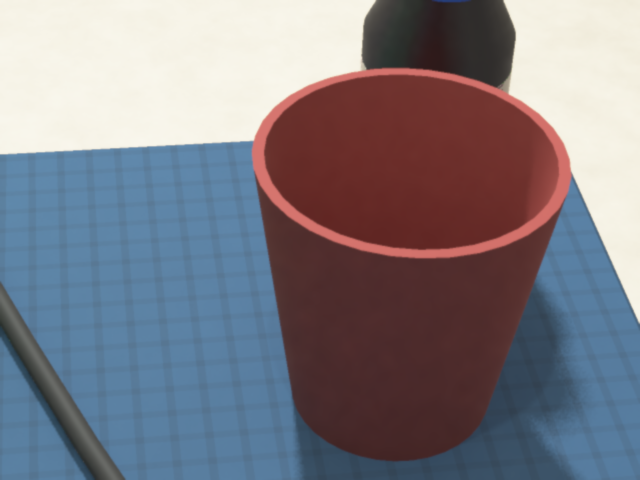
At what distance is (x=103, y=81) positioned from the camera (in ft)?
6.738

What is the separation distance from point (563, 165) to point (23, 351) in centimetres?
16.0

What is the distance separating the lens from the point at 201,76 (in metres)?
2.072

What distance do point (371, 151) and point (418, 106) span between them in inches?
0.72

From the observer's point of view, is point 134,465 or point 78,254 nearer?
point 134,465

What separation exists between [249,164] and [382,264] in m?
0.166

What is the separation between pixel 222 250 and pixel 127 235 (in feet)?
0.101

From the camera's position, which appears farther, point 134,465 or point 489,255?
point 134,465

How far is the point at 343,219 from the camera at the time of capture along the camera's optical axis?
437mm

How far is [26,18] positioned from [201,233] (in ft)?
5.719

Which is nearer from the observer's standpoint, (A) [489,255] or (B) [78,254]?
(A) [489,255]

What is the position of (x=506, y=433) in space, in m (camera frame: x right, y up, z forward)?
(0.051, -0.053, 0.429)

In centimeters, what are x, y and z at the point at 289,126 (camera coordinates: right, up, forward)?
(-0.8, 3.0, 40.7)

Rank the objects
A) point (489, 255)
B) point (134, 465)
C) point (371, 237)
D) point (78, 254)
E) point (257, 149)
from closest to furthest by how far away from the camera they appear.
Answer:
point (489, 255)
point (257, 149)
point (134, 465)
point (371, 237)
point (78, 254)

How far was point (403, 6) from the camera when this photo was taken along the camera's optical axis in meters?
0.442

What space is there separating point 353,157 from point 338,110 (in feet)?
0.052

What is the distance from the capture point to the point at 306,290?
0.383 m

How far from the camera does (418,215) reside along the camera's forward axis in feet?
1.442

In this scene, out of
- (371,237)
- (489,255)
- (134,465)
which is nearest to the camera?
(489,255)

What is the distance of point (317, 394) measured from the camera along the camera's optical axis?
1.351 ft

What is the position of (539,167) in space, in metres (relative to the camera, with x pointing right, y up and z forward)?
(0.057, 0.019, 0.403)

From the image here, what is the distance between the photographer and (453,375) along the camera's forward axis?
1.299 ft

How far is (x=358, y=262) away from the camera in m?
0.364
